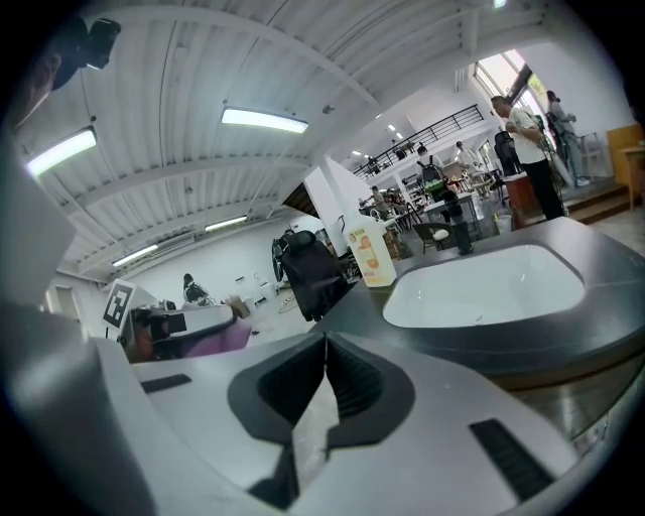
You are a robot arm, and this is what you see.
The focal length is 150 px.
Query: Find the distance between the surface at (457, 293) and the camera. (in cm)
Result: Approx. 27.9 centimeters.
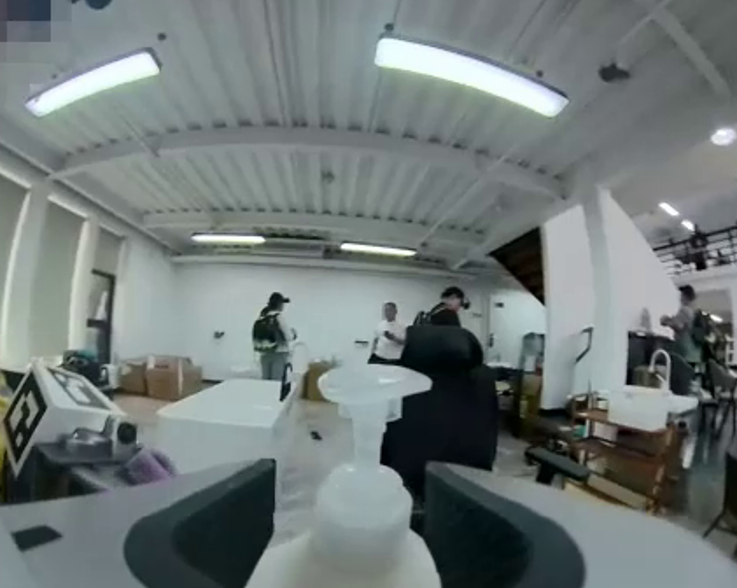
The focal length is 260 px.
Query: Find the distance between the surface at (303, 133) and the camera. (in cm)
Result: Approx. 222.5 centimeters.
